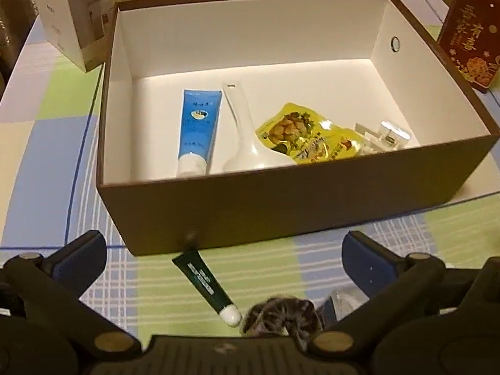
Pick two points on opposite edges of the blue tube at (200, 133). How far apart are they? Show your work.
Physical size ≈ 3.5 cm
Opposite edges: (181, 131), (214, 135)
Apparent size = √((214 - 181)² + (135 - 131)²) = 33 px
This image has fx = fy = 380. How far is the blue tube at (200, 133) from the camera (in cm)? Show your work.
Distance from the camera = focal length · physical size / apparent size = 380 · 3.5 / 33 = 40.3 cm
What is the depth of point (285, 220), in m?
0.309
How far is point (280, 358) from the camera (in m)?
0.056
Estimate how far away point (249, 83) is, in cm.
46.9
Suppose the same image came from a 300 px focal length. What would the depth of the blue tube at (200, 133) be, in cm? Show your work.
Distance from the camera = focal length · physical size / apparent size = 300 · 3.5 / 33 = 31.8 cm
